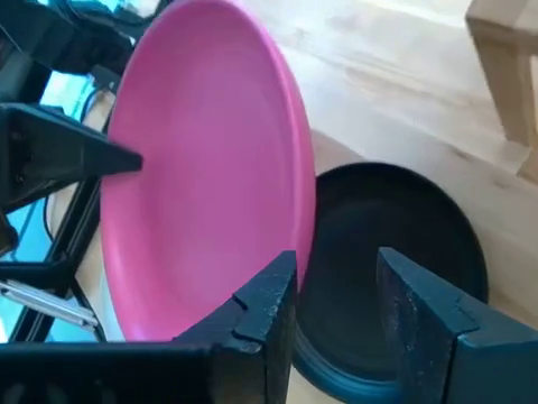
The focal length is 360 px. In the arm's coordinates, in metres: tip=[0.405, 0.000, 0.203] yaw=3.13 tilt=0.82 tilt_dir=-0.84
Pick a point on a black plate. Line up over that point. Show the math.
Black plate: at (383, 208)
Where the gripper would land: (474, 273)
Offset right in the picture ≈ -0.069 m
Offset up in the picture ≈ 0.056 m
Picture right, in the arm's axes = (cos(yaw), sin(yaw)) = (cos(3.13), sin(3.13)) = (-1.000, 0.012)
Picture up, in the arm's axes = (-sin(yaw), cos(yaw)) = (-0.012, -1.000)
Move = offset right × picture right + offset up × picture up = -0.069 × (-1.000, 0.012) + 0.056 × (-0.012, -1.000) = (0.068, -0.057) m
New position = tip + move = (0.405, 0.000) + (0.068, -0.057) = (0.473, -0.057) m
Distance to move = √(0.068² + (-0.057)²) = 0.089 m
Lined up before the move (within 0.02 m)? 0.089 ≥ 0.02, so no
